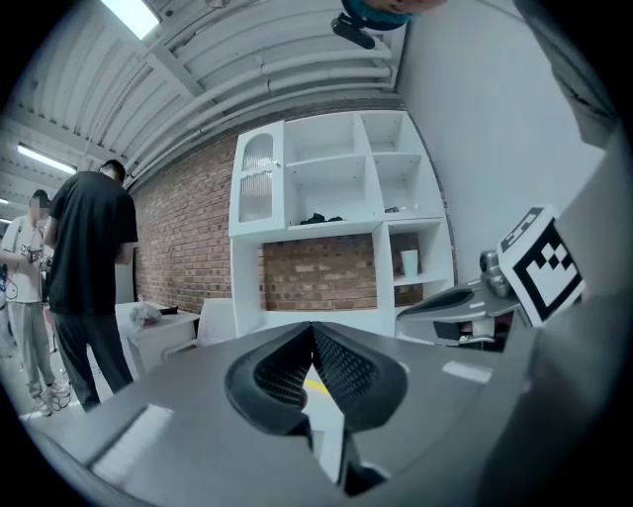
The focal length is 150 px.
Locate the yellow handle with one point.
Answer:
(316, 386)

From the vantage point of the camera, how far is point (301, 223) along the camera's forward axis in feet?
2.714

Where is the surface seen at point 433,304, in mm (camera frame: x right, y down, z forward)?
(160, 70, 166)

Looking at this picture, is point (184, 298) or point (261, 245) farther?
point (184, 298)

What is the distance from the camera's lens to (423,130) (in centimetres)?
86.7

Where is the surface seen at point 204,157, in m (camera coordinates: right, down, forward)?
(-1.173, -1.001, 1.196)

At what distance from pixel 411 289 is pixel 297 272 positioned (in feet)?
2.436

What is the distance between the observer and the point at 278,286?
0.960 metres

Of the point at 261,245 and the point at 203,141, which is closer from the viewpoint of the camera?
the point at 261,245

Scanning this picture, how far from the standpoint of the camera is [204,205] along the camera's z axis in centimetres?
112.3

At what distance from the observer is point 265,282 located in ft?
3.201

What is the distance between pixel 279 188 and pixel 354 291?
2.342 feet

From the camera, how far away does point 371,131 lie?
2.500ft

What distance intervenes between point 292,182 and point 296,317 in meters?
0.773

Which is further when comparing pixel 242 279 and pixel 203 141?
pixel 203 141

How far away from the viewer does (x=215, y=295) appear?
3.385 ft

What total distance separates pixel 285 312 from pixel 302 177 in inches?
31.17

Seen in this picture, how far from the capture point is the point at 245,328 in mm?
705
